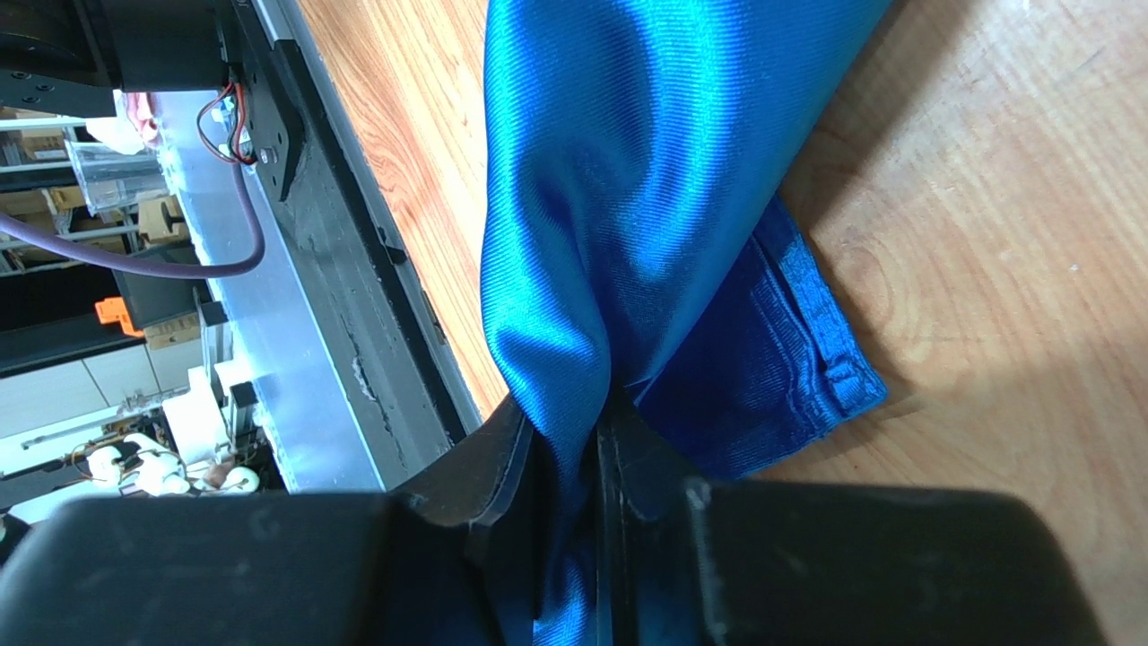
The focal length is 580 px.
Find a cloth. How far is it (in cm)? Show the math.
Position in the image: (656, 292)
Opposite edges: (483, 320), (845, 323)
Size in pixels = √((845 − 483)² + (323 − 320)²) = 362 px
Real size ≈ 6.6 cm
Depth = focal length × real size ÷ size in pixels = 580 × 6.6 ÷ 362 = 10.6 cm
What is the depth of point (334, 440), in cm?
44.2
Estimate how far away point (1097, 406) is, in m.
0.08
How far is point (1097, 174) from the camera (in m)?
0.07
